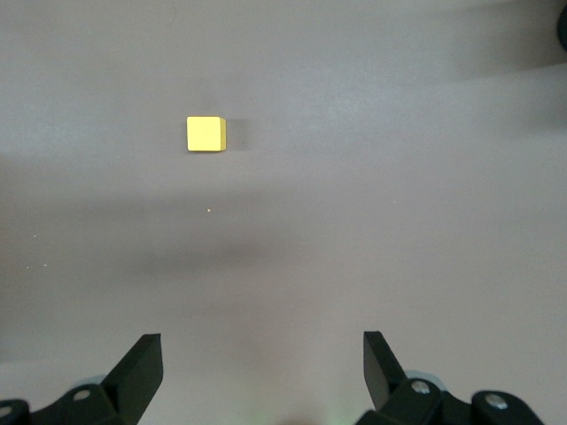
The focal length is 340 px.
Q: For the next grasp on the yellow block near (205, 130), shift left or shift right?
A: left
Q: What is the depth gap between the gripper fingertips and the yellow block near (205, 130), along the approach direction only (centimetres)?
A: 36.0
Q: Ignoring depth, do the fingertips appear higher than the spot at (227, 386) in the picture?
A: yes
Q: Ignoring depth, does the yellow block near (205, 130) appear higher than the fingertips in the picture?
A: yes
